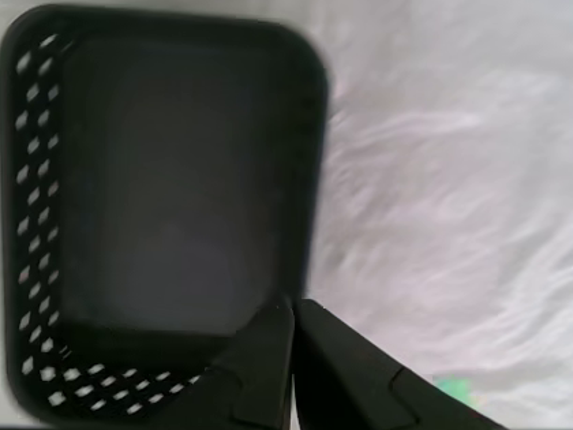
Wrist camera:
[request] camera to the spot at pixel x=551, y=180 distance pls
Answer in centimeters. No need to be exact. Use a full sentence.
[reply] The spot at pixel x=551, y=180 has a depth from the camera of 29 centimeters.
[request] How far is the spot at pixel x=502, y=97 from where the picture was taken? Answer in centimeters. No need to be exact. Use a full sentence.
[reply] The spot at pixel x=502, y=97 is at a depth of 27 centimeters.
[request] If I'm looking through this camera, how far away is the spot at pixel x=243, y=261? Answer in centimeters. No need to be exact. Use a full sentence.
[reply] The z-distance from the camera to the spot at pixel x=243, y=261 is 29 centimeters.
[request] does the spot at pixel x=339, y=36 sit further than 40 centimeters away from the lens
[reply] No.
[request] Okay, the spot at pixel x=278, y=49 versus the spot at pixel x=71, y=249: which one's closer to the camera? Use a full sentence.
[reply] Comparing how far the spot at pixel x=278, y=49 and the spot at pixel x=71, y=249 are from the camera, the nearer is the spot at pixel x=278, y=49.
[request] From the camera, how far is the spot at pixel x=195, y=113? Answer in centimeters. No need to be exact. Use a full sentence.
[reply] Looking through the camera, the spot at pixel x=195, y=113 is about 27 centimeters away.
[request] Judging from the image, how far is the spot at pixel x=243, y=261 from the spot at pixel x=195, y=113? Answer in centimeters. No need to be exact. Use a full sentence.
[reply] Between the spot at pixel x=243, y=261 and the spot at pixel x=195, y=113, the distance is 8 centimeters.
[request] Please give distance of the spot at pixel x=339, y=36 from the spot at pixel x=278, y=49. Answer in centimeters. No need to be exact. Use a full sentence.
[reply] The straight-line distance between the spot at pixel x=339, y=36 and the spot at pixel x=278, y=49 is 4 centimeters.
